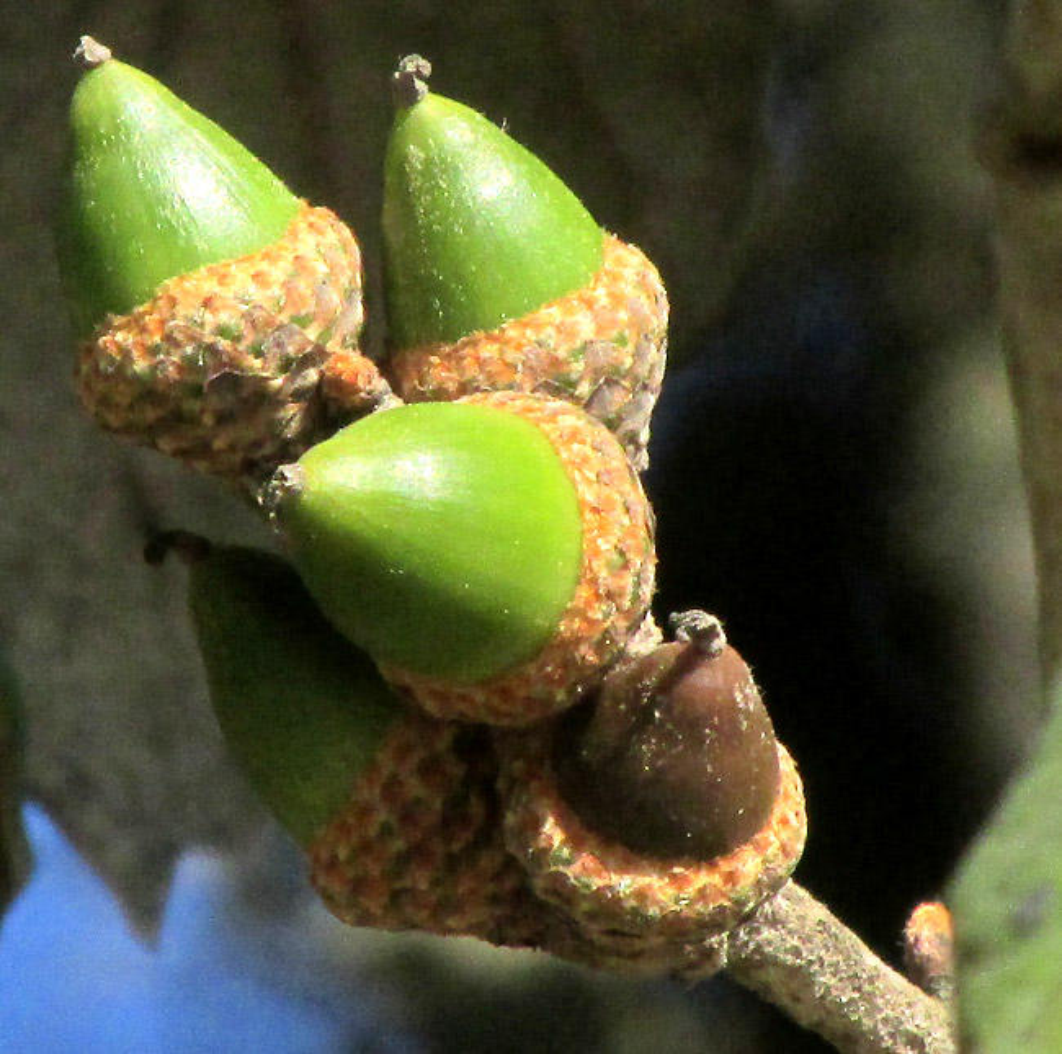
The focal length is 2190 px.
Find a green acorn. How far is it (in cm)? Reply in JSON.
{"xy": [203, 283], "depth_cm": 8.2}
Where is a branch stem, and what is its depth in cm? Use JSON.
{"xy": [834, 981], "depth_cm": 9.6}
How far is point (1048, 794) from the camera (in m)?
0.061
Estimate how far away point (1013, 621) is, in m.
0.129
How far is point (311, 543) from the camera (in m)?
0.077
